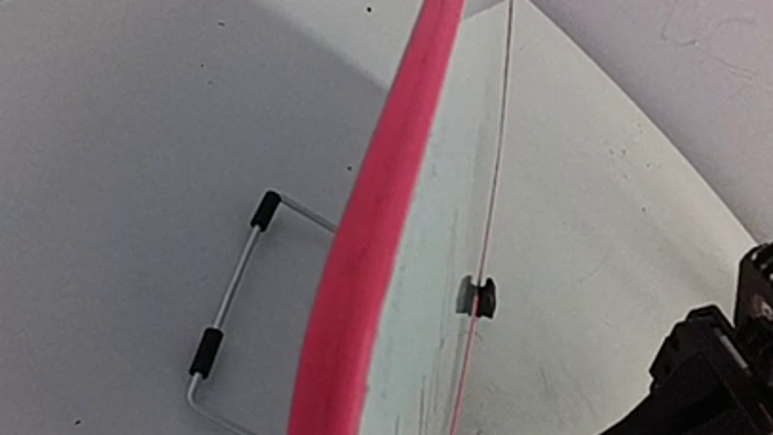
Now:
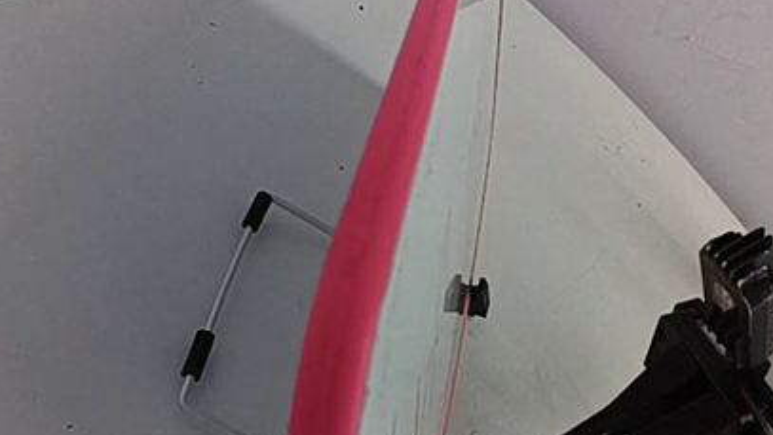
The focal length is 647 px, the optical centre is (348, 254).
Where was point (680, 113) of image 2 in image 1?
[685, 117]
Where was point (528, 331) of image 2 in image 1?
[534, 333]
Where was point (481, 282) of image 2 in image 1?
[488, 282]
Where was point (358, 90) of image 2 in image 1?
[364, 91]
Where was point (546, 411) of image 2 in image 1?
[550, 412]
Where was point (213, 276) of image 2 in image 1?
[221, 274]
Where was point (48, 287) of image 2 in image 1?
[56, 284]
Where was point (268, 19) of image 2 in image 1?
[276, 20]
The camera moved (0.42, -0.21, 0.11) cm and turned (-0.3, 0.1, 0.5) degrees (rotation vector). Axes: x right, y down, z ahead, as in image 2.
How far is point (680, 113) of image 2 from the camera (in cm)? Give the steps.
Match in image 1: (685, 117)
Lens distortion: too large to triangulate
Depth ≈ 76.2 cm
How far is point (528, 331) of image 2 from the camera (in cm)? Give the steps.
Match in image 1: (534, 333)
Lens distortion: small
With the camera's turn undone = (534, 333) rotated by (0.3, -0.1, -0.5) degrees = (533, 328)
Disparity in x = 533 - 528 = 5 px, too small to triangulate
Depth ≈ 46.4 cm
